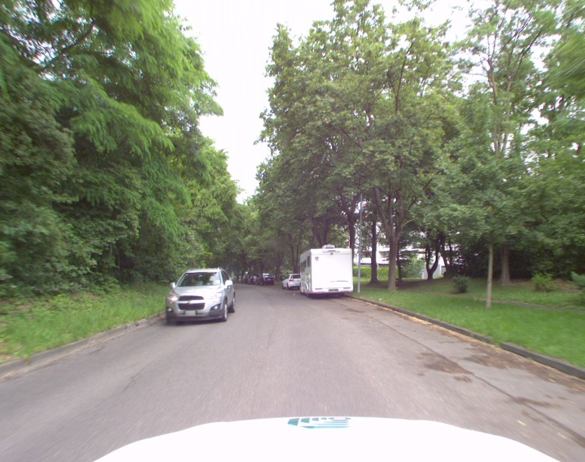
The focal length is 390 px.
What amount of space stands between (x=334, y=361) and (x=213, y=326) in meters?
5.85

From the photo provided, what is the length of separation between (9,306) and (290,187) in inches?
568

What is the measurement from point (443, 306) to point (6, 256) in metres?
12.2

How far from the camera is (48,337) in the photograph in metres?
7.65

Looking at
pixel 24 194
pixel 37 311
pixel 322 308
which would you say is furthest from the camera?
pixel 322 308

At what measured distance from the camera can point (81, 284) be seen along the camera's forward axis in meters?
12.7

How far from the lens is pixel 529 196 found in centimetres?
1137

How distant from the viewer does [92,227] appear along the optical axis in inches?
516

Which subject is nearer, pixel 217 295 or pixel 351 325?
pixel 351 325

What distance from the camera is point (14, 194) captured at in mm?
9732

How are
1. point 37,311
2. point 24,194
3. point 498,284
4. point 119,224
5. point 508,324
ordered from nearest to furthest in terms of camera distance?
point 508,324, point 37,311, point 24,194, point 119,224, point 498,284

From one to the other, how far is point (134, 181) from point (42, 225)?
17.5ft

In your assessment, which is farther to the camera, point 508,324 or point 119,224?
point 119,224

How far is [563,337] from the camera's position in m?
6.79

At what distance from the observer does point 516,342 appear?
22.6 ft

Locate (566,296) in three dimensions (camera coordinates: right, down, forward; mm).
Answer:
(12221, 2875, 16473)

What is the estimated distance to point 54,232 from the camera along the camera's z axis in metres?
9.56

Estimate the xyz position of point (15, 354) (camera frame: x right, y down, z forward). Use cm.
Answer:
(-478, 213, 686)

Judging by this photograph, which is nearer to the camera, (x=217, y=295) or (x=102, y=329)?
(x=102, y=329)

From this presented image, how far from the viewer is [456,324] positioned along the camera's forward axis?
30.9 feet

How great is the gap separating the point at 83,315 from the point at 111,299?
12.8 feet

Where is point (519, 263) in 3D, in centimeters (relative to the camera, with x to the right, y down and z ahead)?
(1470, 214, 2431)

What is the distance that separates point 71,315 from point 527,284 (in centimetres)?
2312
